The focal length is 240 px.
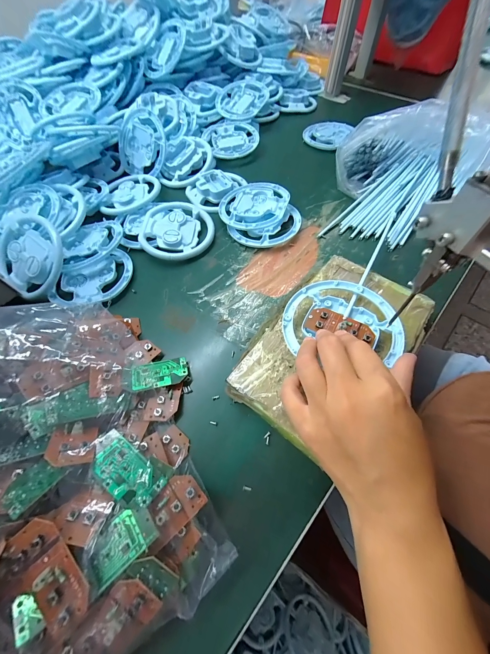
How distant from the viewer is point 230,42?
1.611ft

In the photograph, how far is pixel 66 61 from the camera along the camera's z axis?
446 millimetres

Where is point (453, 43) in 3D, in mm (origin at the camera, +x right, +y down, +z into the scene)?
(512, -698, 602)

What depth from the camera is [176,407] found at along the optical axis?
0.756ft

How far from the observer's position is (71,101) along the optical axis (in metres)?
0.44

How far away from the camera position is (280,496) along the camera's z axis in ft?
0.66

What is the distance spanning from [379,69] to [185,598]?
3.748 feet

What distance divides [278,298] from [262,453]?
17.0 centimetres

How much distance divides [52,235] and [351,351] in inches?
14.33

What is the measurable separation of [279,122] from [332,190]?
262 mm

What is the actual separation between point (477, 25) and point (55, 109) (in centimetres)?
95.3

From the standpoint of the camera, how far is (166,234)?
33.6cm

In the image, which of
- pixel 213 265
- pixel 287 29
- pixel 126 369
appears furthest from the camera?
pixel 287 29

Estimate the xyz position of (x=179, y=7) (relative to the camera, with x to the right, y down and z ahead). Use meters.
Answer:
(-0.127, -0.622, 0.476)

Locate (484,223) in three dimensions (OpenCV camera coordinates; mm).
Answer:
(109, -47, 112)

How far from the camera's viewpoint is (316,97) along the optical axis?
0.58 m

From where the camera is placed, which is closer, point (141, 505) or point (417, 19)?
point (141, 505)

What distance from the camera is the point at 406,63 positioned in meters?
0.64

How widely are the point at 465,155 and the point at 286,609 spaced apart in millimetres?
892

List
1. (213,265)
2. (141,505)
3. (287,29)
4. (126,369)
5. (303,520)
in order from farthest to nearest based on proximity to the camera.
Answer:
(287,29) → (213,265) → (126,369) → (303,520) → (141,505)

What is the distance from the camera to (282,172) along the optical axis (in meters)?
0.45

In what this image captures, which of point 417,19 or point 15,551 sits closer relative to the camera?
point 15,551

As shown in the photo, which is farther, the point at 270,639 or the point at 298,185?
the point at 270,639
